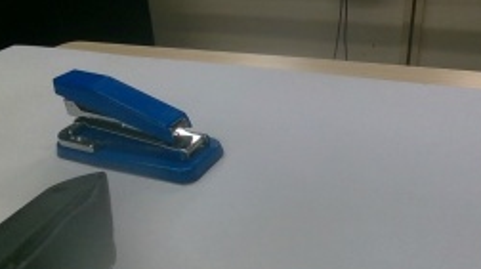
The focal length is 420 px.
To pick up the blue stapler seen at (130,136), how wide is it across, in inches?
2.2 in

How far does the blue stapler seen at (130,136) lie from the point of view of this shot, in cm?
30.1 cm

